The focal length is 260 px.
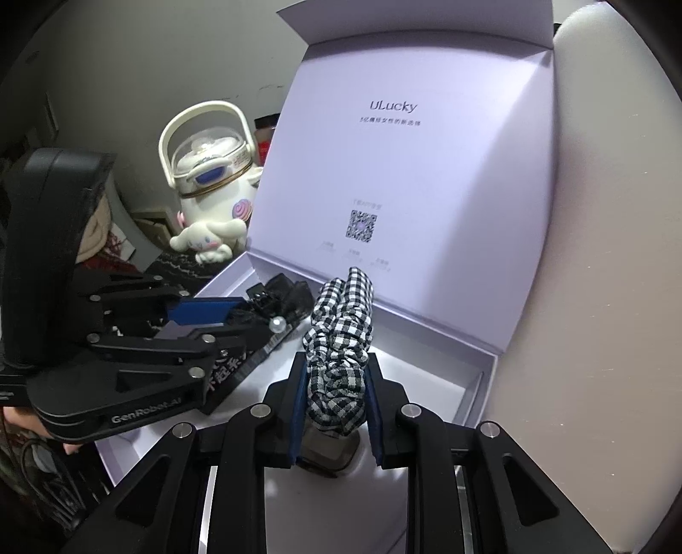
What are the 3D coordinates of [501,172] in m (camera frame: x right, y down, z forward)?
(0.093, -0.067, 0.115)

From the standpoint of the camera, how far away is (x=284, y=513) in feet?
0.417

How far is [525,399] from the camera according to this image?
10.8 centimetres

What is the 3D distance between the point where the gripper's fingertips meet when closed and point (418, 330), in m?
0.060

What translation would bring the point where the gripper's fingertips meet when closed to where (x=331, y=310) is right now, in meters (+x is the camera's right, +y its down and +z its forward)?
(-0.004, -0.027, 0.002)

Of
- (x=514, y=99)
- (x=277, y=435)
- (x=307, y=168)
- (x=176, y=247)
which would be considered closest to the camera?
(x=277, y=435)

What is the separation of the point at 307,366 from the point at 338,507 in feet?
0.364

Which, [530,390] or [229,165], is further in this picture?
[229,165]

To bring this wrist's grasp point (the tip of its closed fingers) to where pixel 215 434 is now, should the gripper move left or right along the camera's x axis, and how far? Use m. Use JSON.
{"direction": "left", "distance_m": 0.039}

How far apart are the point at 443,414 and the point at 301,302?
0.424 ft

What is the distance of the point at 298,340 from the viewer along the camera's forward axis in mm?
221

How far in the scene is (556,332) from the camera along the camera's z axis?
0.094 metres

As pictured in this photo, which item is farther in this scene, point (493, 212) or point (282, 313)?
point (282, 313)

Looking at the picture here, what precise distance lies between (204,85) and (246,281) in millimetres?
475

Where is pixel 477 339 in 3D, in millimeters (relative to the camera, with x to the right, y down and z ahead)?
(82, 28, 135)

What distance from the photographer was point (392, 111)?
14.4cm

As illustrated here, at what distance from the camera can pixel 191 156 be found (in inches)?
7.52

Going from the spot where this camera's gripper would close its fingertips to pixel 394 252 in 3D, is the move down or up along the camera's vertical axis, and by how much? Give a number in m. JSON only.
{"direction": "up", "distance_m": 0.060}

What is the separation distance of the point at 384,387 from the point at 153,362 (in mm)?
101

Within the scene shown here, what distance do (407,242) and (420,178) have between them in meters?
0.041

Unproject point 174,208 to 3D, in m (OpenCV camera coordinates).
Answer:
(-0.542, -0.279, 0.733)

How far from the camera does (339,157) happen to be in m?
0.169

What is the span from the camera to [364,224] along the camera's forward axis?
0.166 m

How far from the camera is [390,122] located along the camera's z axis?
0.480 ft

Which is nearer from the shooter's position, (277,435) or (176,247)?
(277,435)

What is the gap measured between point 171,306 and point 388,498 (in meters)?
0.184

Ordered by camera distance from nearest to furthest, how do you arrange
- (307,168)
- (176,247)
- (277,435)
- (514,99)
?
(277,435) → (514,99) → (307,168) → (176,247)
